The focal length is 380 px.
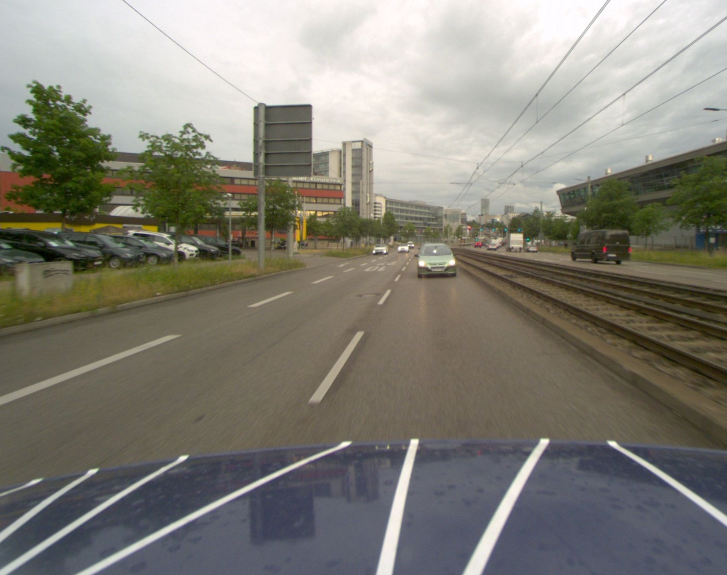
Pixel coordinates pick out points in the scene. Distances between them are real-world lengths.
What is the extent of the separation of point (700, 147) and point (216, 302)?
226ft

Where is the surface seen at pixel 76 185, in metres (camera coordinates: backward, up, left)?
(-21.86, 5.46, 14.64)

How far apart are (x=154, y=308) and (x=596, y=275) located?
16735 millimetres

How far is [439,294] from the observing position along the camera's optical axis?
1213 cm

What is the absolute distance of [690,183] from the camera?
27415 millimetres

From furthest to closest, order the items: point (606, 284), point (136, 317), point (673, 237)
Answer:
1. point (673, 237)
2. point (606, 284)
3. point (136, 317)

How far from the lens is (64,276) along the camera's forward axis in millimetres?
11260

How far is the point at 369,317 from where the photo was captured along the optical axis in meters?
9.03

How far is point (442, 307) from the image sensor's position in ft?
31.7

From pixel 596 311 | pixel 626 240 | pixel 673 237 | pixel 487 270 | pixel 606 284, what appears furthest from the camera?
pixel 673 237

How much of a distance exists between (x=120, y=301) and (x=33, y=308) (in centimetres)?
247

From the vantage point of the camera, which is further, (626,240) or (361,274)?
(626,240)

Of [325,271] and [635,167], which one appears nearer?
[325,271]

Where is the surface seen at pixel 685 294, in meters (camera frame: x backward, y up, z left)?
(-10.10, -0.24, -9.42)

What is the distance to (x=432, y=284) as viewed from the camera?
14545 millimetres

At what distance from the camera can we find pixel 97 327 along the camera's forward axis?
30.8ft

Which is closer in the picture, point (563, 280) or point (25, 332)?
point (25, 332)

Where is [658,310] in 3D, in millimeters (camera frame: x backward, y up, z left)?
(-7843, -535, -6610)

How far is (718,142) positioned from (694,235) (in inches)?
582

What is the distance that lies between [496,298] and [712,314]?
4.85 metres

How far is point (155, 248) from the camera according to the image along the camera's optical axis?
951 inches

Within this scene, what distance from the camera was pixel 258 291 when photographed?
14.9m

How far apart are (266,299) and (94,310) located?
4.16 meters
